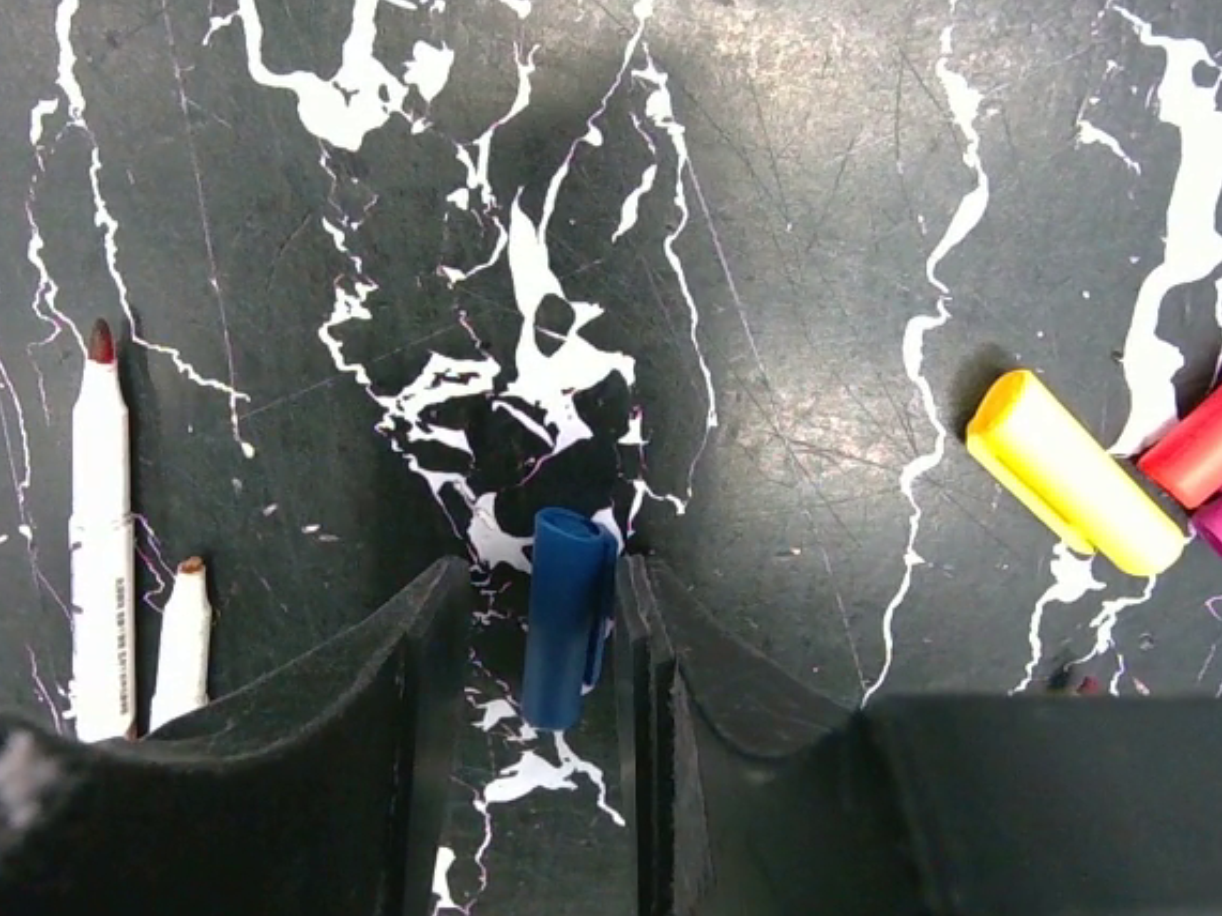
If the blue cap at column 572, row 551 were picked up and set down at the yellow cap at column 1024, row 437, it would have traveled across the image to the right.
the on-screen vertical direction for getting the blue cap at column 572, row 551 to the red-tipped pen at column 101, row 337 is up
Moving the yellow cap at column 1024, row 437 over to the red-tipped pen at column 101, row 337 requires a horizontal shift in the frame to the left.
